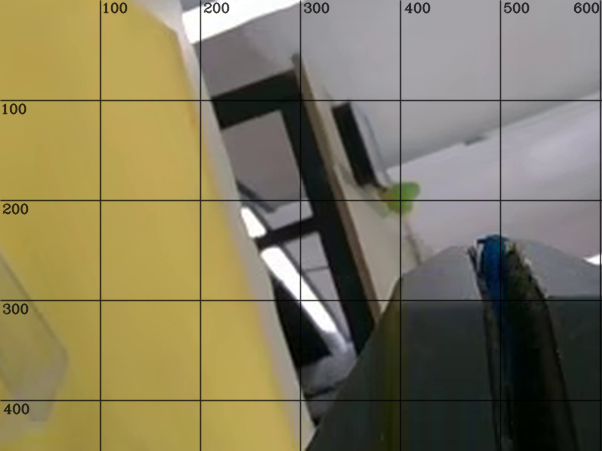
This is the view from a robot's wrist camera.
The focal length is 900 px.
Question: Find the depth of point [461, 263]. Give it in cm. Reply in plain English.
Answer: Close to 9.2 cm.

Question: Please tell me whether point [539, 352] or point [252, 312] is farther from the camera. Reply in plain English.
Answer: It would be point [252, 312].

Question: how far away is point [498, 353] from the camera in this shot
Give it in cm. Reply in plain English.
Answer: It's 7.0 cm away.

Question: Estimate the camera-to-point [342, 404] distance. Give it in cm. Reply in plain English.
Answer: The camera is 7.3 cm from point [342, 404].

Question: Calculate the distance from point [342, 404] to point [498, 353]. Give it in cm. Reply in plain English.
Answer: Looks like 1.3 cm.

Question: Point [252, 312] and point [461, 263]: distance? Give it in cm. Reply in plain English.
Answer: Estimated: 51.9 cm.

